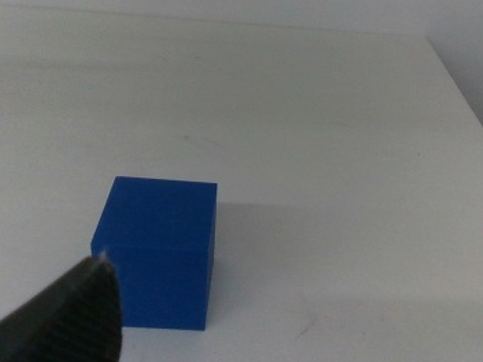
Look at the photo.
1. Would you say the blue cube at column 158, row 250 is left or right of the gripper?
left
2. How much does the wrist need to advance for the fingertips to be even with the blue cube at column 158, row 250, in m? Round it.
0.13
